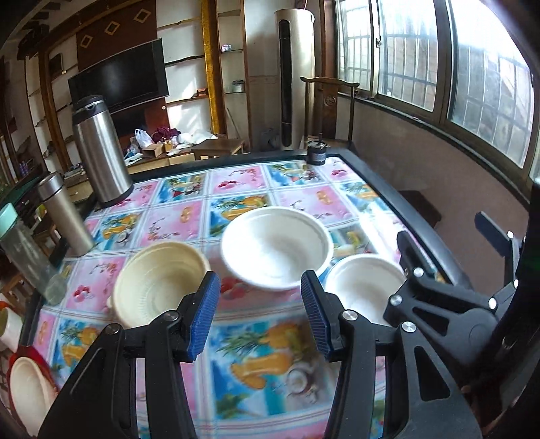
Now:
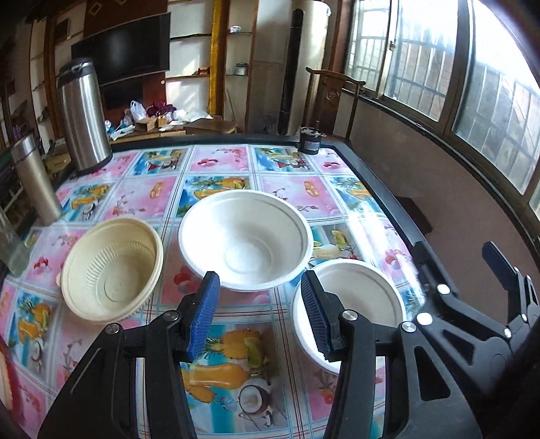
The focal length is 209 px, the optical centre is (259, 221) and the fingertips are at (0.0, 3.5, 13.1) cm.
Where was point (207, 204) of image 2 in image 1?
[239, 223]
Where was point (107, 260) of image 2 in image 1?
[153, 281]
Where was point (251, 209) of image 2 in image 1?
[277, 223]
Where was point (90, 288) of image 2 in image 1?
[141, 307]
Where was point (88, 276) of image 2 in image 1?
[137, 297]
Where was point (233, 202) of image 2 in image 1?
[261, 219]
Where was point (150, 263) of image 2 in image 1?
[193, 279]
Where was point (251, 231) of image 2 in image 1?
[280, 241]
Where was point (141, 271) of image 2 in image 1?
[185, 286]
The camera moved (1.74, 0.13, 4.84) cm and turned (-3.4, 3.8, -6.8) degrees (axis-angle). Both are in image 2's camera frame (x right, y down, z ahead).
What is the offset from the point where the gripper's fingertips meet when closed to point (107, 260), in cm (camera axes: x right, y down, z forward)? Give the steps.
In image 1: (153, 281)
Lens distortion: too large to triangulate
Estimated depth ~ 22.9 cm
Right of the camera ~ -21.1 cm
Down from the camera ~ 5.4 cm
From the fingertips = (right, down, depth) - fingertips = (-21.1, 5.4, 22.9) - (0.0, 3.5, 13.1) = (-21.1, 1.9, 9.8) cm
Between the fingers? no
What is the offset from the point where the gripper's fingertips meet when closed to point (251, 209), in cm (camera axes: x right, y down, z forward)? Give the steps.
In image 1: (277, 223)
Lens distortion: too large to triangulate
Estimated depth ~ 28.6 cm
Right of the camera = (x - centre x) * depth / focal length = (251 - 259) * 28.6 / 209 = -1.1 cm
Down from the camera = (y - centre y) * depth / focal length = (209 - 221) * 28.6 / 209 = -1.6 cm
From the fingertips = (right, down, depth) - fingertips = (-1.1, -1.6, 28.6) - (0.0, 3.5, 13.1) = (-1.1, -5.1, 15.5) cm
Between the fingers? no
